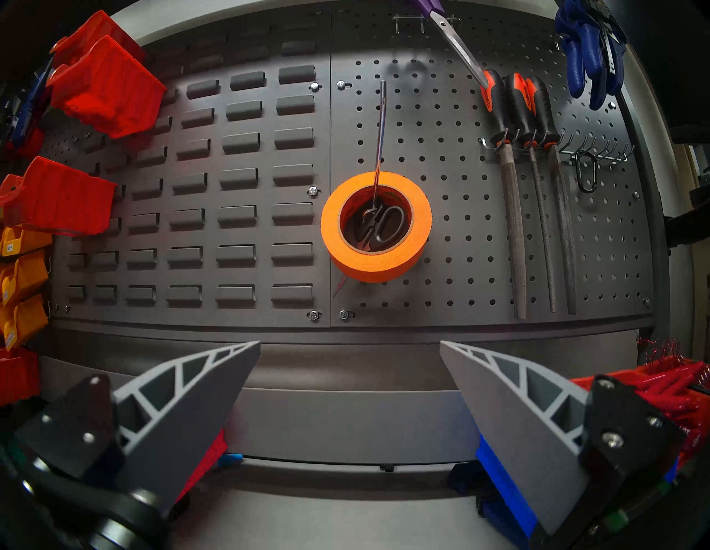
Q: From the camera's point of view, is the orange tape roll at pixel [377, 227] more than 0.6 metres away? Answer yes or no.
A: No.
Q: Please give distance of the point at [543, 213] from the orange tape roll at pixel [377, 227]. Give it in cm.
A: ~19.9 centimetres.
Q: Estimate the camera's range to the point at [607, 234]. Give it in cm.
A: ~30.3 centimetres.
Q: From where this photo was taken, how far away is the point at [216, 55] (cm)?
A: ~35.8 centimetres.
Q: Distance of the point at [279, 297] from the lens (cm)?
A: ~32.6 centimetres.
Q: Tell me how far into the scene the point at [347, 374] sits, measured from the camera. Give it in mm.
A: ~332 millimetres.
